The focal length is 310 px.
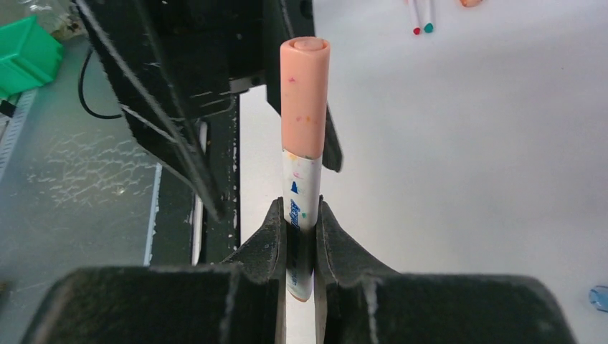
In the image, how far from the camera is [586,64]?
0.35 m

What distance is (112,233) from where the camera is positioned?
16.68 inches

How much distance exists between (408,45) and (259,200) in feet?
0.97

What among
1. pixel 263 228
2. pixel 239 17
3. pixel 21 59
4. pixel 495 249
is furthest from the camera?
pixel 21 59

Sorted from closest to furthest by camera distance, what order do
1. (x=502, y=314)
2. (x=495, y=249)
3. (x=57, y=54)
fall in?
(x=502, y=314) < (x=495, y=249) < (x=57, y=54)

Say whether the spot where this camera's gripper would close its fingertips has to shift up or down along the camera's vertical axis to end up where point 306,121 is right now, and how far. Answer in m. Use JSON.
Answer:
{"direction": "up", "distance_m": 0.030}

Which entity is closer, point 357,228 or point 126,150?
point 357,228

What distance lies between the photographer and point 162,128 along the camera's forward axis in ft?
0.48

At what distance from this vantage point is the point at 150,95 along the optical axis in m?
0.12

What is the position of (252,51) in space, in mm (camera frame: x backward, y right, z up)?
(-184, -32, 72)

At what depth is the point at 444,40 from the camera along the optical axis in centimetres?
41.9

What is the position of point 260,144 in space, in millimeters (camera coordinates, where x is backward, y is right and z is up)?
(-427, -63, 38)

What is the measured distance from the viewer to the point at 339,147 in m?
0.15

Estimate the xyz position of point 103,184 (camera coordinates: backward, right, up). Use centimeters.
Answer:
(-47.1, -31.2, -1.9)

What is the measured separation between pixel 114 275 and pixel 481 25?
0.50 meters

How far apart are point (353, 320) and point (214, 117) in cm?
47.3

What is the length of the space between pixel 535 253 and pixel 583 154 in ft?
0.39

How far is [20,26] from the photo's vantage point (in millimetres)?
624

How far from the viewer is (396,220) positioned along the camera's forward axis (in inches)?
13.04

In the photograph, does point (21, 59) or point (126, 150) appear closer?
point (126, 150)

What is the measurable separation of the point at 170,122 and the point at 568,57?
0.45 m

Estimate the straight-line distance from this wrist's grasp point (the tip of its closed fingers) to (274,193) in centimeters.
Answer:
24.1

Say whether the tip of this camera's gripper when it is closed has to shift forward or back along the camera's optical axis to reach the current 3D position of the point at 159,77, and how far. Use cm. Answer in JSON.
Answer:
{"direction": "back", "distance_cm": 2.4}

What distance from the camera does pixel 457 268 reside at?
295 millimetres

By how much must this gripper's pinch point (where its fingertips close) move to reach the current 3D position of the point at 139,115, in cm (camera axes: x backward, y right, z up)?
(-0.3, -8.1, 4.5)

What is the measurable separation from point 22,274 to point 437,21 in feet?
2.27

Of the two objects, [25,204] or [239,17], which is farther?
[25,204]
